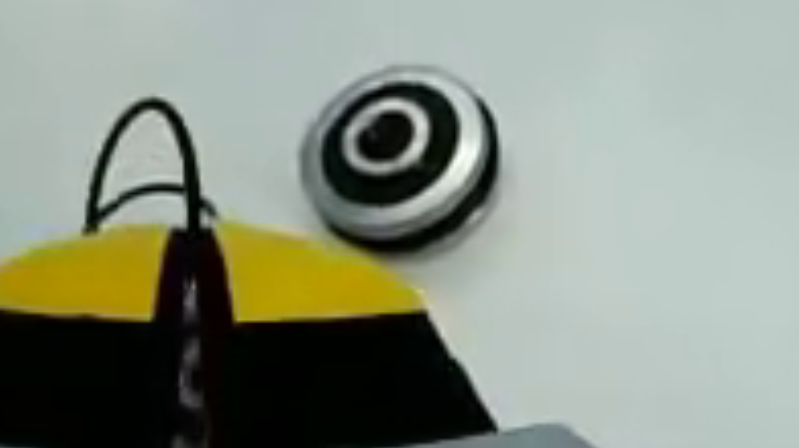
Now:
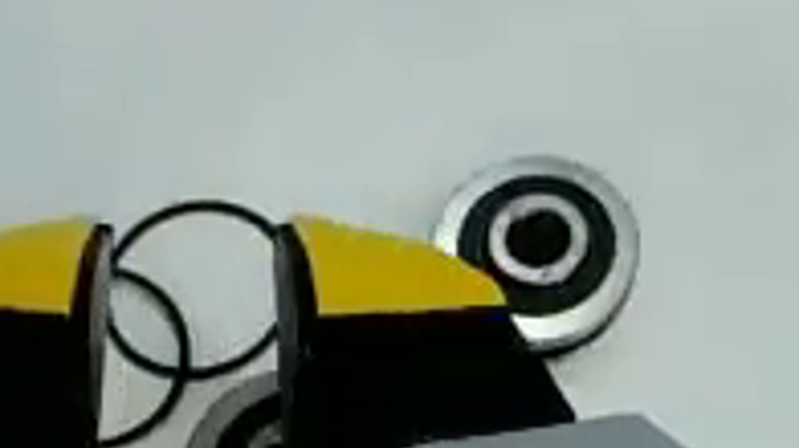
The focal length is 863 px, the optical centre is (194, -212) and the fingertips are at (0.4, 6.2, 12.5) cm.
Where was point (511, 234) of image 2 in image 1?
[362, 139]
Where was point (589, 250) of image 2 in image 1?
[433, 137]
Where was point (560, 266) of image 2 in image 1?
[406, 155]
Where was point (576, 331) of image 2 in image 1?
[430, 213]
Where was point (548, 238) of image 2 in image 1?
[393, 134]
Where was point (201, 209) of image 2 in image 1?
[161, 190]
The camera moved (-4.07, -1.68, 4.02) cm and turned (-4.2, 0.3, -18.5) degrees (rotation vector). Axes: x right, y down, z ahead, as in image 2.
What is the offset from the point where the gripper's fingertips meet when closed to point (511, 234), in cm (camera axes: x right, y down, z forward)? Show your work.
Match in image 1: (362, 139)
Lens distortion: too large to triangulate
Depth by eye ~ 14.0 cm
Right of the camera ~ 6.0 cm
Down from the camera ~ 8.5 cm
Offset = (right, down, depth) - fingertips = (6.0, 8.5, 14.0) - (0.4, 6.2, 12.5) = (5.6, 2.3, 1.5) cm
Is that point where the fingertips would close? no
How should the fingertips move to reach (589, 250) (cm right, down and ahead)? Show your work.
Match in image 1: (433, 137)
Lens distortion: too large to triangulate
Depth by eye ~ 13.3 cm
Right of the camera ~ 7.4 cm
Down from the camera ~ 8.7 cm
Offset = (right, down, depth) - fingertips = (7.4, 8.7, 13.3) - (0.4, 6.2, 12.5) = (7.0, 2.5, 0.8) cm
Is that point where the fingertips would close? no
